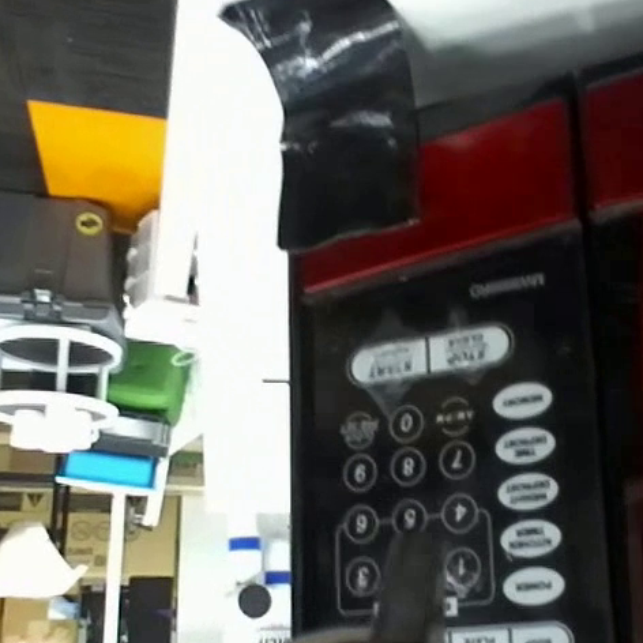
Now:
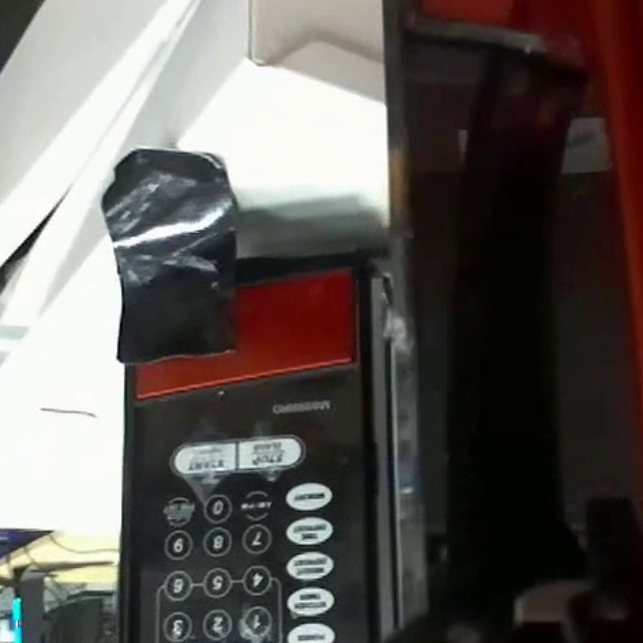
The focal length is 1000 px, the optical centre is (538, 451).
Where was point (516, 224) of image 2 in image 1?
out of view
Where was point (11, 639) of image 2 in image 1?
hidden
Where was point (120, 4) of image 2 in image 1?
out of view
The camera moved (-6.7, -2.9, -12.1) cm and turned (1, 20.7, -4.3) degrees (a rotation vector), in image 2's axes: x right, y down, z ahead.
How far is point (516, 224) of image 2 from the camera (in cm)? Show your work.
Same point in image 1: out of view, so can't triangulate
Depth by eye ≈ 19.3 cm
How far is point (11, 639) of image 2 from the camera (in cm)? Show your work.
Same point in image 1: hidden, so can't triangulate
Depth by eye ≈ 384.6 cm
